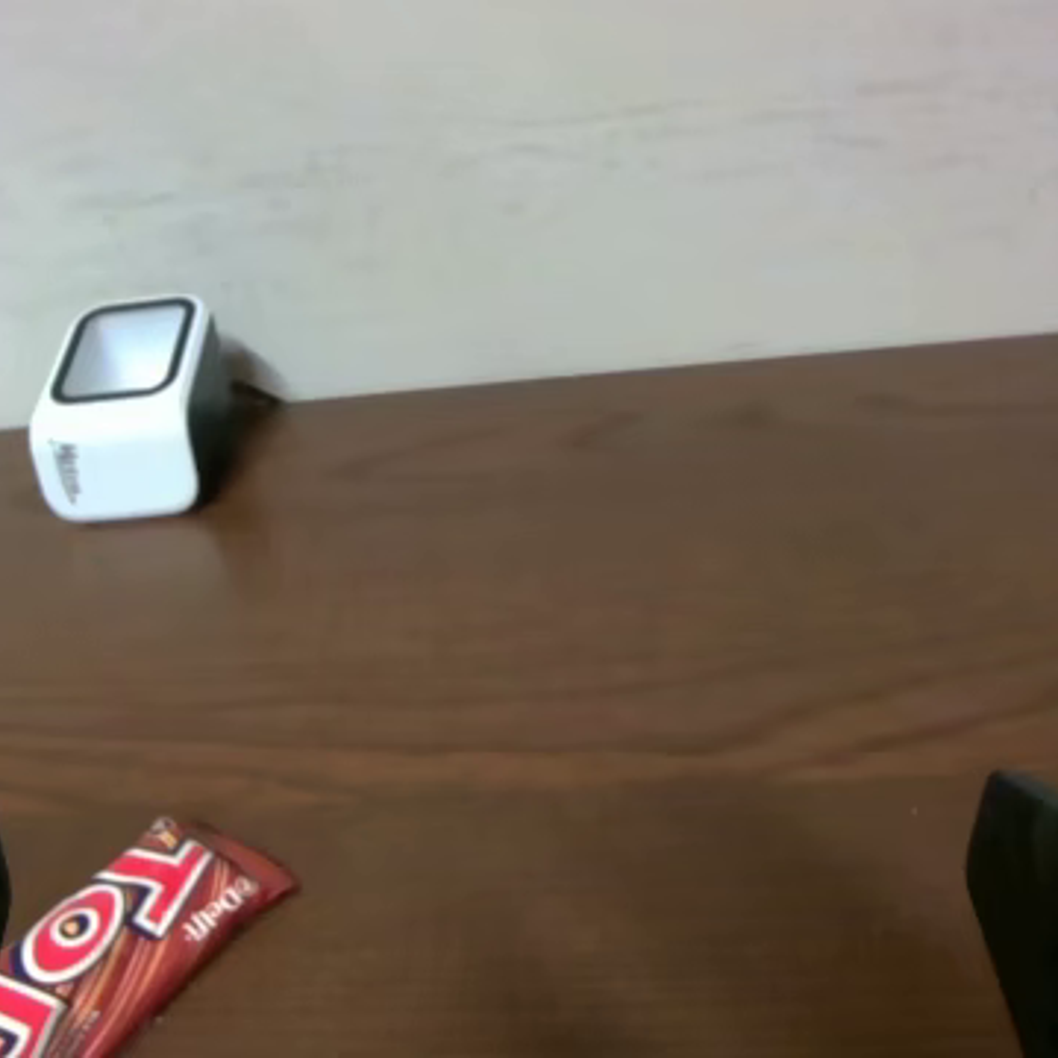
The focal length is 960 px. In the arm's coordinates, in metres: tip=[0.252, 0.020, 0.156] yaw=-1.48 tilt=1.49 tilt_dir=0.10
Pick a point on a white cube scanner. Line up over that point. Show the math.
White cube scanner: pixel (130, 427)
Spot straight below the gripper: below the picture
Offset right in the picture ≈ -0.184 m
Offset up in the picture ≈ 0.370 m
Picture right, in the arm's axes = (cos(yaw), sin(yaw)) = (cos(-1.48), sin(-1.48)) = (0.091, -0.996)
Picture up, in the arm's axes = (-sin(yaw), cos(yaw)) = (0.996, 0.091)
Move = offset right × picture right + offset up × picture up = -0.184 × (0.091, -0.996) + 0.370 × (0.996, 0.091) = (0.352, 0.217) m
New position = tip + move = (0.252, 0.020) + (0.352, 0.217) = (0.604, 0.237) m
Length of the move = √(0.352² + 0.217²) = 0.414 m
Already lined up (within 0.02 m)? 0.414 ≥ 0.02, so no
